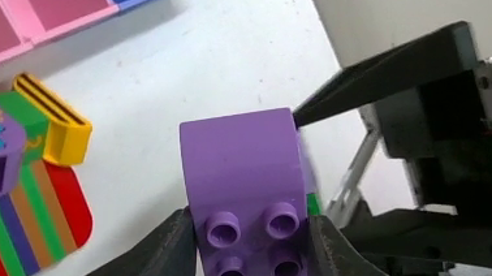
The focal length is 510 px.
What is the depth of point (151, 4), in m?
0.470
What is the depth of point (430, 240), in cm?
24.5
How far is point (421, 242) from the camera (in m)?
0.248
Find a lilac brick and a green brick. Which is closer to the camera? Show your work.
Lilac brick: at (241, 159), depth ≈ 13.8 cm
Green brick: at (12, 103), depth ≈ 30.0 cm
Compare the depths: 13.8 < 30.0
Answer: lilac brick
